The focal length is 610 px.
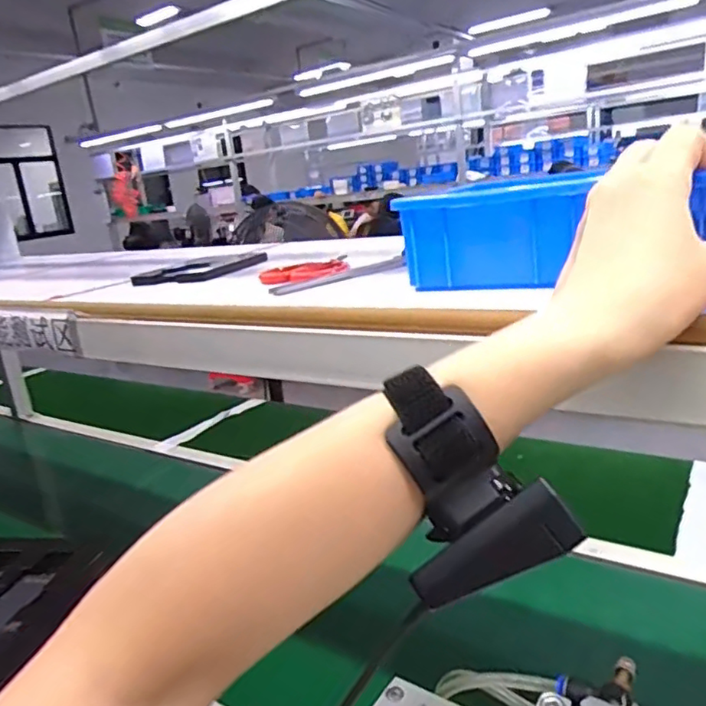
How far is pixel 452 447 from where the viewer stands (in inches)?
9.09

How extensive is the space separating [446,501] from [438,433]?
0.032m

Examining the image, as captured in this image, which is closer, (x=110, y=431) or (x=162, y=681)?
(x=162, y=681)

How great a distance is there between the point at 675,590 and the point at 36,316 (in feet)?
2.463

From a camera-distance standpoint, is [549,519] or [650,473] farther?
[650,473]

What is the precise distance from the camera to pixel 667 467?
1.021m

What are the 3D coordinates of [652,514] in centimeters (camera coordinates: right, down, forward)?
(44.2, 23.8, 89.1)

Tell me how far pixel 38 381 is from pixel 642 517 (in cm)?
151.8

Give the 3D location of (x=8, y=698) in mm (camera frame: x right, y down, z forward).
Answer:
(-120, 121, 213)

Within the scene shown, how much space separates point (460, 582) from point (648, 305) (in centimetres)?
13.4

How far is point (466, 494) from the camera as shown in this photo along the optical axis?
0.246 meters

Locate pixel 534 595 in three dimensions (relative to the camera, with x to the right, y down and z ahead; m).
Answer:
(0.217, 0.289, 0.722)

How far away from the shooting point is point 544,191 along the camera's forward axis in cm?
36.7

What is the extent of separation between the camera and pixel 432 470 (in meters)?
0.231

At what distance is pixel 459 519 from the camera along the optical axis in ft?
0.800

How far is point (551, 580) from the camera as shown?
722 mm

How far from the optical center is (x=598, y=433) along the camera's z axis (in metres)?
1.728

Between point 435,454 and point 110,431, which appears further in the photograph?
point 110,431

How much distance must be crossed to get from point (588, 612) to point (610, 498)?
27.0 cm

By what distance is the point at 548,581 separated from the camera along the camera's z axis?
28.45 inches

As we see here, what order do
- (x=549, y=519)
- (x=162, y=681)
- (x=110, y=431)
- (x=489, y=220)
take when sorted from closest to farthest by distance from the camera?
1. (x=162, y=681)
2. (x=549, y=519)
3. (x=489, y=220)
4. (x=110, y=431)

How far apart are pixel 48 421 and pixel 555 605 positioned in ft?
4.737

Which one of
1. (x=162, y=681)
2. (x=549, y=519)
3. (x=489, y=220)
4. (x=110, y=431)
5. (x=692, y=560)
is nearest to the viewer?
(x=162, y=681)
